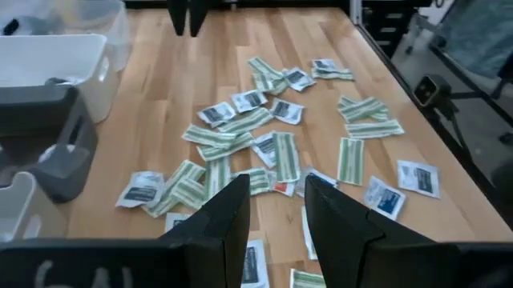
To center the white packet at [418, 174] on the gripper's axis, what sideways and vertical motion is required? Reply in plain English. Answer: The sideways and vertical offset from the gripper's axis to the white packet at [418, 174] is 21.8 cm to the right and 10.9 cm down.
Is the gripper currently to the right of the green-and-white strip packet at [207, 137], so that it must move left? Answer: Yes.
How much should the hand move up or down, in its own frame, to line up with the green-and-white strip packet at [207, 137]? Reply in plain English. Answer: In the gripper's frame, the vertical correction needed to align with the green-and-white strip packet at [207, 137] is 6.6 cm down.
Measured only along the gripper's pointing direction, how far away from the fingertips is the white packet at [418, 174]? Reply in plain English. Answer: The approach depth from the fingertips to the white packet at [418, 174] is about 23.7 cm.
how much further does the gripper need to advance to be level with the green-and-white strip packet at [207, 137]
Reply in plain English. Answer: To be level with the green-and-white strip packet at [207, 137], the gripper must still advance 27.9 cm.
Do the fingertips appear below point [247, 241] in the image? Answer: No.
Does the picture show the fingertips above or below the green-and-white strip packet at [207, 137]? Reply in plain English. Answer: The fingertips appear below the green-and-white strip packet at [207, 137] in the picture.
